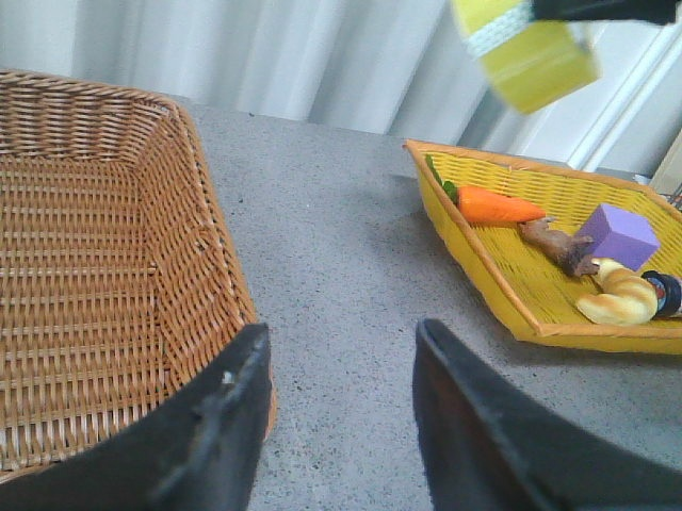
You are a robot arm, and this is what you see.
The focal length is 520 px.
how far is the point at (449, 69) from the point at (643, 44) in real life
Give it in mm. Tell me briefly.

290 mm or so.

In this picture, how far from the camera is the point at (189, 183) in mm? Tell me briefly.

Roughly 382 mm from the viewpoint.

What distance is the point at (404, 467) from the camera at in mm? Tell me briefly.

I'd estimate 340 mm.

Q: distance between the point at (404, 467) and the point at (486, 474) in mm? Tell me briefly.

Around 295 mm, point to point.

